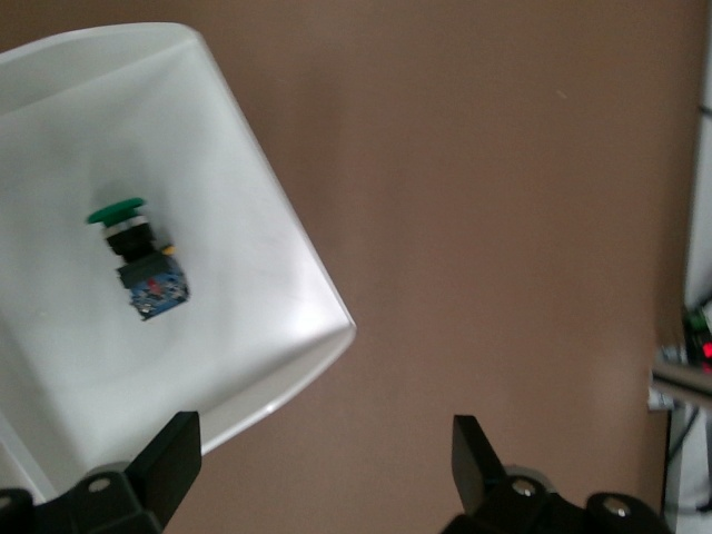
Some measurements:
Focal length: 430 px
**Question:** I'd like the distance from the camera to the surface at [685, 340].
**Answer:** That's 0.532 meters.

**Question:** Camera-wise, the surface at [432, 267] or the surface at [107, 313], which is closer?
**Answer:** Closer: the surface at [107, 313]

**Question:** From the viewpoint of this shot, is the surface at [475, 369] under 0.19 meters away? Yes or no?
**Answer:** no

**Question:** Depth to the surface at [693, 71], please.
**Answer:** Somewhere near 0.513 meters.

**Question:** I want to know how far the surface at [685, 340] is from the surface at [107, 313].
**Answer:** The distance is about 0.633 meters.

